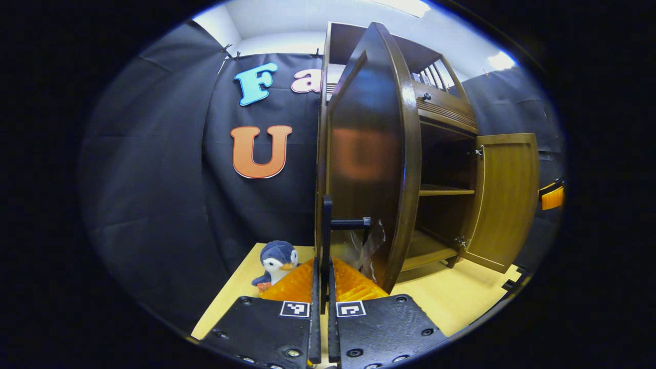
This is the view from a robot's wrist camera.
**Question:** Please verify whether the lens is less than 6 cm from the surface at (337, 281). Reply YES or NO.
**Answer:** NO.

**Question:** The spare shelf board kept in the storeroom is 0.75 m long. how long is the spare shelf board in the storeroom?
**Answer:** 0.75 m

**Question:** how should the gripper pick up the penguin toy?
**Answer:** Close gently around its body and lift slowly so it isn't squashed or dropped.

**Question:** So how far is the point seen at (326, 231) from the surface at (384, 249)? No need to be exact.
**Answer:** 5 cm.

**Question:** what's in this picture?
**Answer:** A wrist or gripper camera view of a dark wooden cabinet with open doors, next to a penguin toy and some colourful letters on a black curtain.

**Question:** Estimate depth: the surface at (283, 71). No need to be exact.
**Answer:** 68 cm.

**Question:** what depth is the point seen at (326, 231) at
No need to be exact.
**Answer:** 11 cm.

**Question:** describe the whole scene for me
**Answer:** A fisheye view looks past black gripper parts with square markers at a brown wooden cabinet whose doors stand open, showing empty-looking shelves. To the left, a penguin toy sits on a pale yellow surface in front of black fabric. A blue F, a pink a and an orange U are on the fabric.

